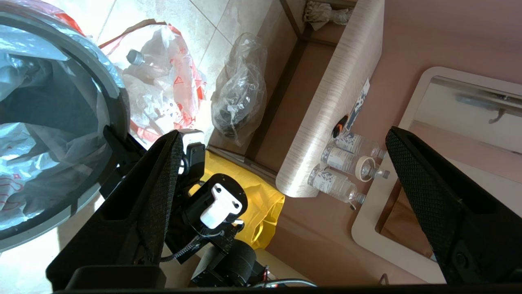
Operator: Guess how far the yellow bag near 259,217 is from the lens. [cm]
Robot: ~83.8 centimeters
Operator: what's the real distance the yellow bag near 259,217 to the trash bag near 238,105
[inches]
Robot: ~14.2 inches
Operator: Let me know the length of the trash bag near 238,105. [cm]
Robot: ~35.8 centimeters
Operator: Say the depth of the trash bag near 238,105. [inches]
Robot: ~33.5 inches
